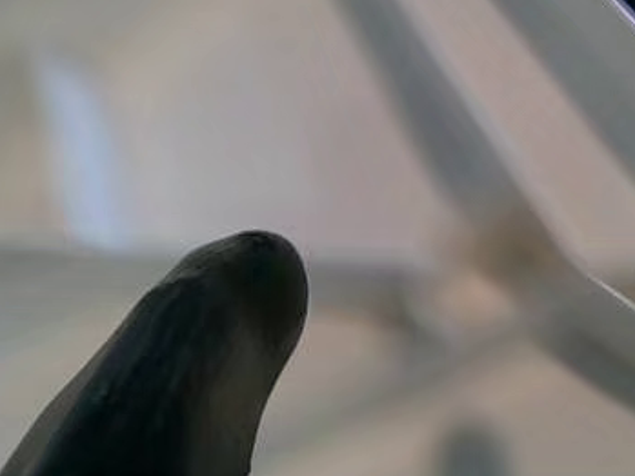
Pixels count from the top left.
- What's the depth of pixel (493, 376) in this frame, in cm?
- 16.1 cm from the camera.
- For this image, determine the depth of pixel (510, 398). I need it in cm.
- Depth: 15.8 cm.
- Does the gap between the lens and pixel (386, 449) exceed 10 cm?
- yes
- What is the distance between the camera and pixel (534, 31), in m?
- Maybe 0.191 m.
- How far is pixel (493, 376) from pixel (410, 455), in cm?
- Looks like 2.4 cm.
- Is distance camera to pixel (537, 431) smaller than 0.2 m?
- yes
